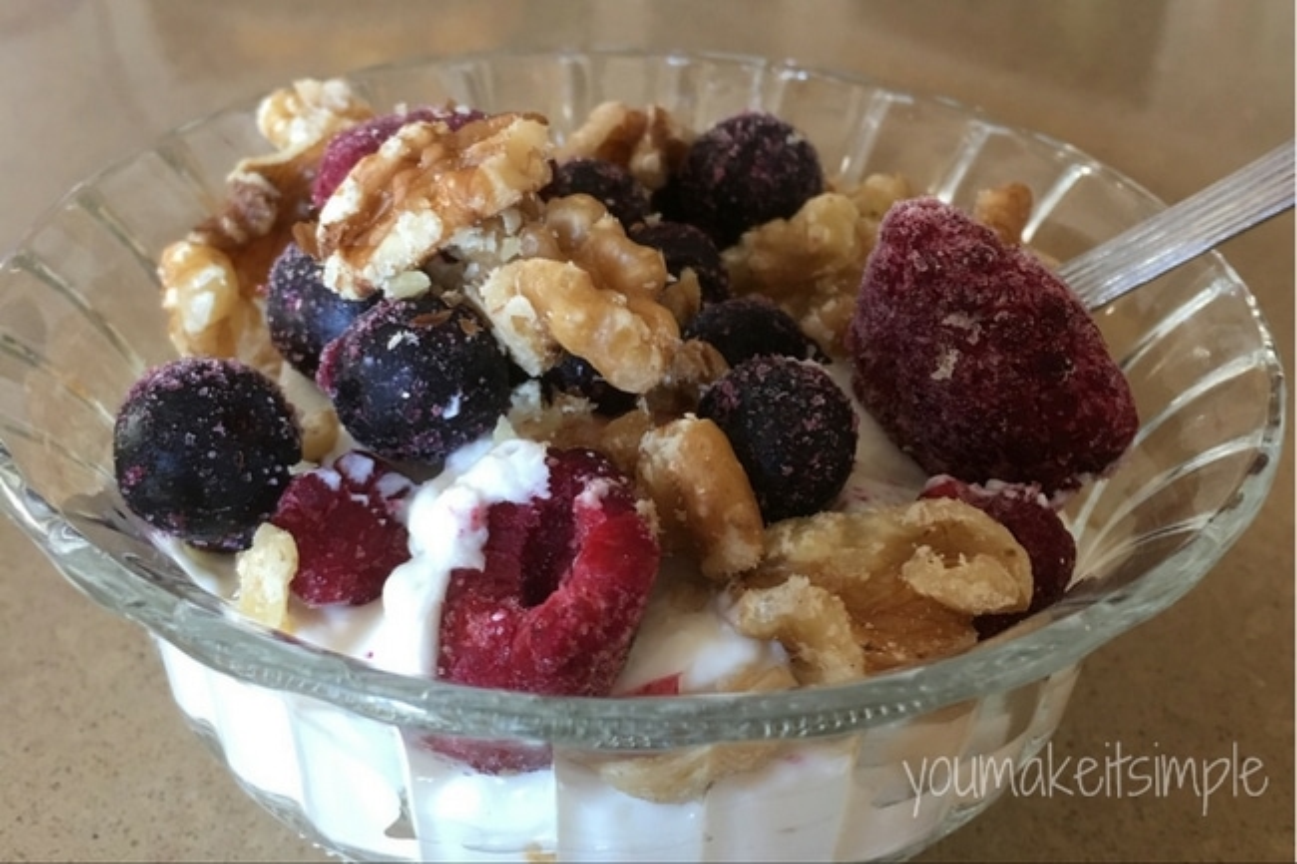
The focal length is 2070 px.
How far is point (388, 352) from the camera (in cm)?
17.1
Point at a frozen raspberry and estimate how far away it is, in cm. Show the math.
Pixel: (984, 358)
Opposite edges: (876, 246), (1100, 473)
Span in pixels = √((1100 - 876)² + (473 - 246)²) = 319 px
Real span ≈ 2.7 cm
Depth = focal length · real span / span in pixels = 2070 · 2.7 / 319 = 17.5 cm
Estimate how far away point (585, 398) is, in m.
0.179
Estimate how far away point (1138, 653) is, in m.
0.215
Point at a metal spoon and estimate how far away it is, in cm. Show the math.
Pixel: (1184, 230)
Opposite edges: (1074, 290), (1292, 170)
Span in pixels = √((1292 - 1074)² + (290 - 170)²) = 249 px
Real span ≈ 2.4 cm
Depth = focal length · real span / span in pixels = 2070 · 2.4 / 249 = 20.0 cm
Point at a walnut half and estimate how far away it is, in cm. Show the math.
Pixel: (426, 196)
Opposite edges: (322, 258), (545, 122)
Span in pixels = √((545 - 322)² + (258 - 122)²) = 261 px
Real span ≈ 2.3 cm
Depth = focal length · real span / span in pixels = 2070 · 2.3 / 261 = 18.2 cm
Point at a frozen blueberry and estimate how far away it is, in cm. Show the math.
Pixel: (416, 378)
Opposite edges: (316, 376), (507, 380)
Span in pixels = √((507 - 316)² + (380 - 376)²) = 191 px
Real span ≈ 1.6 cm
Depth = focal length · real span / span in pixels = 2070 · 1.6 / 191 = 17.3 cm
